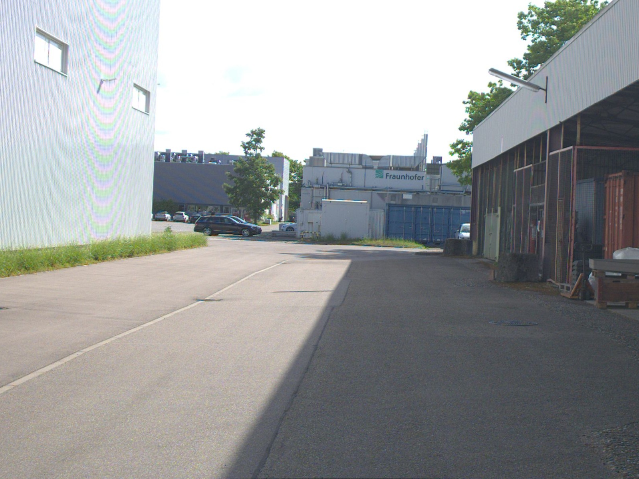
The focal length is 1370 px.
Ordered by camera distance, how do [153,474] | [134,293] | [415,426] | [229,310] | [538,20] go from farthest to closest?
[538,20], [134,293], [229,310], [415,426], [153,474]

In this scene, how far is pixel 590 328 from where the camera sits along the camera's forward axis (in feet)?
65.0

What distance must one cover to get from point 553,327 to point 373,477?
39.7 ft

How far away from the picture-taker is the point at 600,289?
26.7m

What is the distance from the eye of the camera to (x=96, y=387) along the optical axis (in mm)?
12349

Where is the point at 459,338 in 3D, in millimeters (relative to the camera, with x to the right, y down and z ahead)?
(1797, 1266, 17617)

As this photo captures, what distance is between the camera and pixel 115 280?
29.3 metres

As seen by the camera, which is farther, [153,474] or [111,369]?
[111,369]

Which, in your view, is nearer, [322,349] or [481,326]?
[322,349]

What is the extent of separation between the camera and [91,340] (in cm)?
1658

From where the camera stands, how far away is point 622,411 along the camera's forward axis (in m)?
11.1

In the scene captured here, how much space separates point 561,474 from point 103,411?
4.03m

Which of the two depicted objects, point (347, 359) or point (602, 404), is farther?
point (347, 359)

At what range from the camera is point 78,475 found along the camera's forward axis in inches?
322

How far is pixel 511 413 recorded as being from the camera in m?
10.9

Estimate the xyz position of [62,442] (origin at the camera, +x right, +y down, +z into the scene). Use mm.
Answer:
(-1760, 1380, 9383)

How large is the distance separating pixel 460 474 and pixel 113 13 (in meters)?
42.3

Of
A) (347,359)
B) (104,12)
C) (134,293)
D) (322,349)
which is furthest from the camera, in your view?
(104,12)

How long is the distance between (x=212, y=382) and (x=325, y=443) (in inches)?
134

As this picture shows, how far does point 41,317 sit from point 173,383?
705cm

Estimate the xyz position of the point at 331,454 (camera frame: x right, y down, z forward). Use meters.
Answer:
(0.08, 1.40, 9.00)

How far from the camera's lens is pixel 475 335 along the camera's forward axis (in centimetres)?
1819

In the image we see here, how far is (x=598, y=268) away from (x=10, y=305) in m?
13.3
